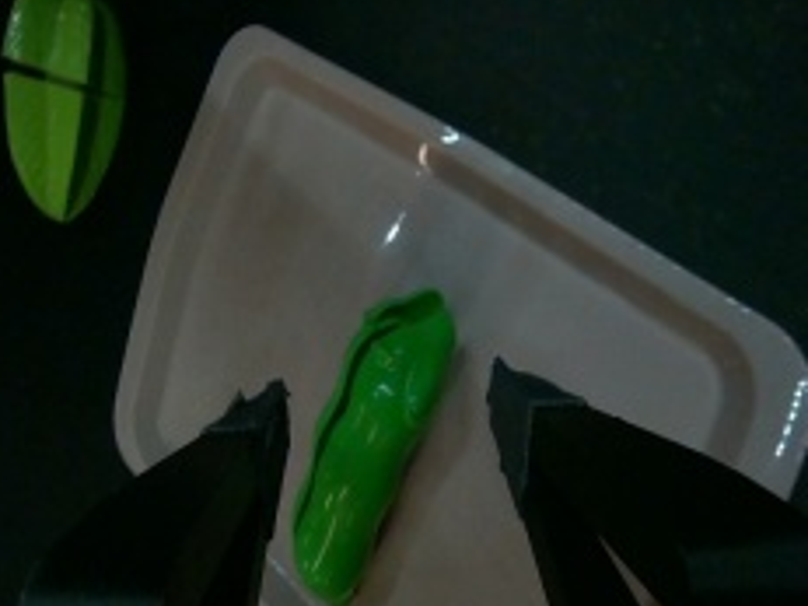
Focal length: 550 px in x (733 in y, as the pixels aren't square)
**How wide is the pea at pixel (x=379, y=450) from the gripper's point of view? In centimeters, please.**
About 3.2 centimeters.

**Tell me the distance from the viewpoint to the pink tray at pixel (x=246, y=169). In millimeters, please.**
234 millimeters from the camera.

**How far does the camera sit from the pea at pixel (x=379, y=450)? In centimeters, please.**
Around 17.8 centimeters.

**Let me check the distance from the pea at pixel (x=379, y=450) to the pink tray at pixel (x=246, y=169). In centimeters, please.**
Straight line: 11.2 centimeters.

